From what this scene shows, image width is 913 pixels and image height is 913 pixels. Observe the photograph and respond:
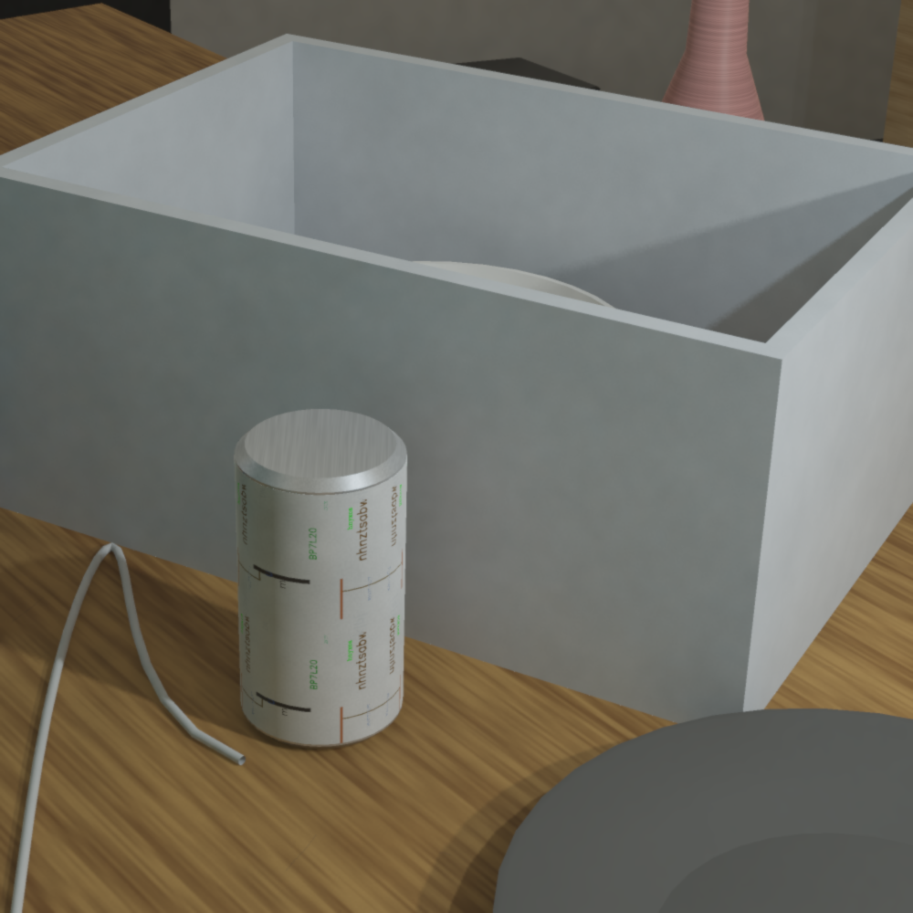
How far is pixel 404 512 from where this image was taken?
77.9 centimetres

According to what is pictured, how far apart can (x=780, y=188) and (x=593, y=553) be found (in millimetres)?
261

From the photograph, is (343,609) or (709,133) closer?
(343,609)

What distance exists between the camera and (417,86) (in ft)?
3.464

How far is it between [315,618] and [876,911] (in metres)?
0.232

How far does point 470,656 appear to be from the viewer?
863 mm

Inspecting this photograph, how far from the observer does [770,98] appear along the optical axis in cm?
429.1

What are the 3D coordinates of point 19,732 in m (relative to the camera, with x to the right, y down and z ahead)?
(-0.174, 0.110, 0.805)

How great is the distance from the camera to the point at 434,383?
814mm

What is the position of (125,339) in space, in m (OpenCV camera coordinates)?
(-0.145, -0.052, 0.885)

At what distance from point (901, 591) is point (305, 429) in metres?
0.306

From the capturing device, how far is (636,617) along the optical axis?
81.2 cm

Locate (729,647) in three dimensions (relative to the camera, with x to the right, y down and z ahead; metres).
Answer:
(0.108, 0.076, 0.796)

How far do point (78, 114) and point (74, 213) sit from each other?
656 mm

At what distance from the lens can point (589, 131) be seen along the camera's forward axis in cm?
101.8

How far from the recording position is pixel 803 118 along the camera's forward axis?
434.8 centimetres

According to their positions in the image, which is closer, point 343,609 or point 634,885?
point 634,885

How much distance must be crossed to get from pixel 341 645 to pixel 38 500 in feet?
0.788

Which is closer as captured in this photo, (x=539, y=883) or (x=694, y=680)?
(x=539, y=883)

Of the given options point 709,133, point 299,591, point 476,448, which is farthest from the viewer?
point 709,133

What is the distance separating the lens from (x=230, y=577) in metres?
0.913

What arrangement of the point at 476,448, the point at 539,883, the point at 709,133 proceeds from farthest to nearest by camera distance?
the point at 709,133 → the point at 476,448 → the point at 539,883

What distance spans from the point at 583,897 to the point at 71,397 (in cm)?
35.3
